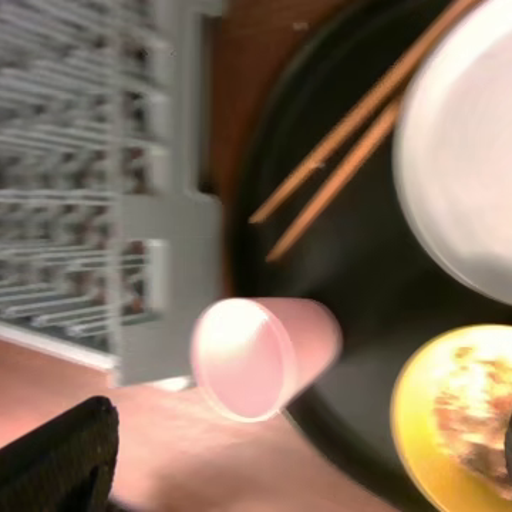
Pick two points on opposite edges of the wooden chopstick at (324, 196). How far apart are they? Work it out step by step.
True size ≈ 15.3 cm
Edge pixels: (272, 260), (399, 105)
Apparent size = √((399 - 272)² + (260 - 105)²) = 200 px
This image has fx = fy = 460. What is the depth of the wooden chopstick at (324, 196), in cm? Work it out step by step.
Distance = focal length · true size / apparent size = 460 · 15.3 / 200 = 35.2 cm
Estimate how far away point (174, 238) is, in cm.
36.6
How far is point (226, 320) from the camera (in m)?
0.306
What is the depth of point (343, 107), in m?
0.340
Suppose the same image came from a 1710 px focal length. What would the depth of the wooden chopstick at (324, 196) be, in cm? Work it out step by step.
Distance = focal length · true size / apparent size = 1710 · 15.3 / 200 = 130.8 cm
